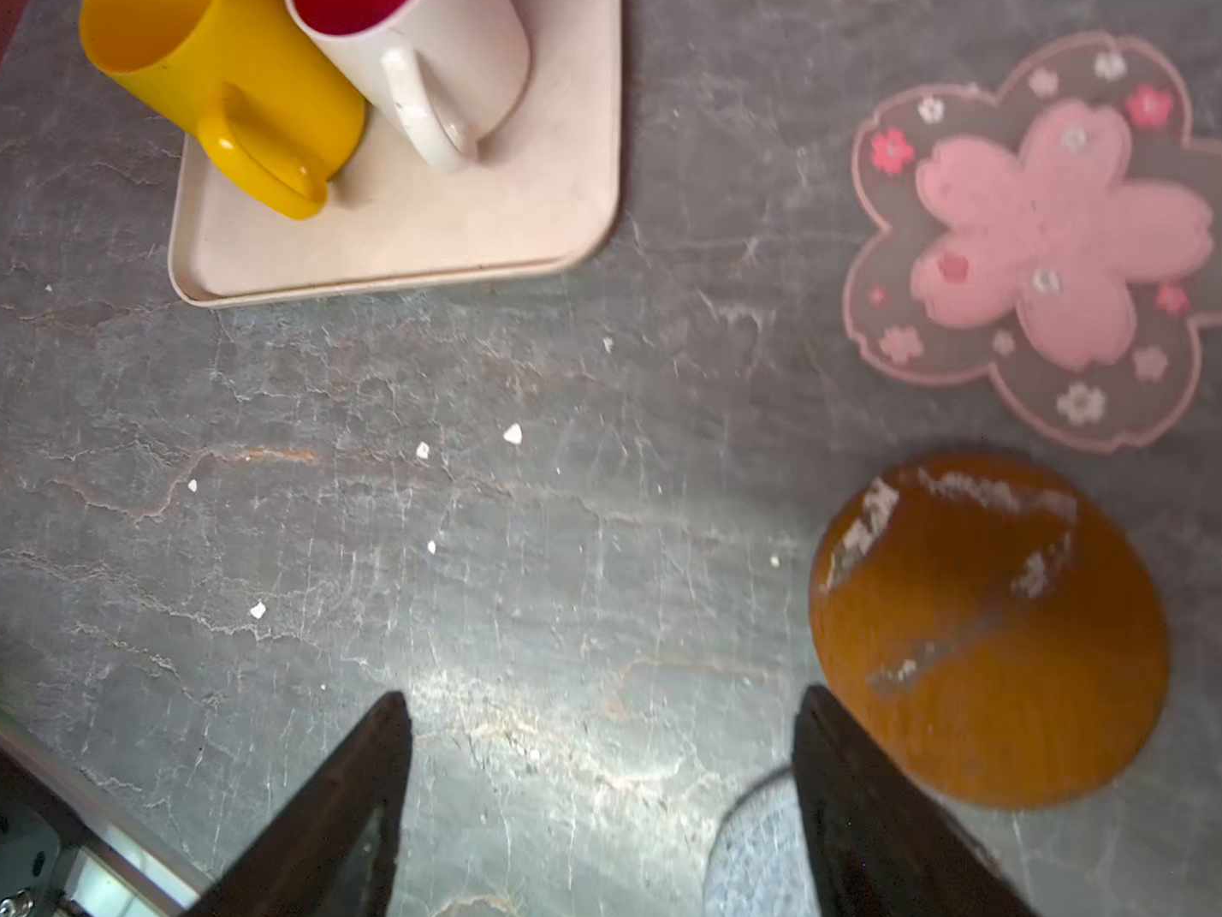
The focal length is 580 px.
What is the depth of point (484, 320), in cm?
28.7
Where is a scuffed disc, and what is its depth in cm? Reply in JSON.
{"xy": [989, 627], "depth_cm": 19.9}
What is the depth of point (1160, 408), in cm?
20.3
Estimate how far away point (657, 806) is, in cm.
22.7
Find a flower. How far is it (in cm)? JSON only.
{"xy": [1064, 236], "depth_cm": 22.1}
